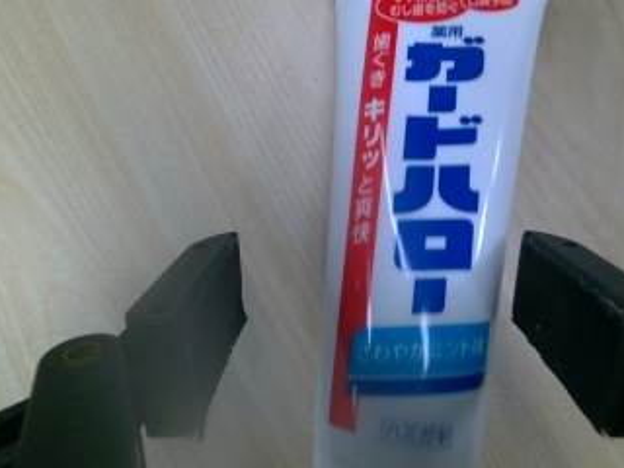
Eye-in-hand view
- Point to the tube. Write "None" for anything that's not in the picture.
- (x=426, y=217)
- Camera-to-surface at (x=100, y=164) range?
- 13.3 centimeters.
- What's the depth of the surface at (x=92, y=293) in this frame?
- 13.3 centimeters.
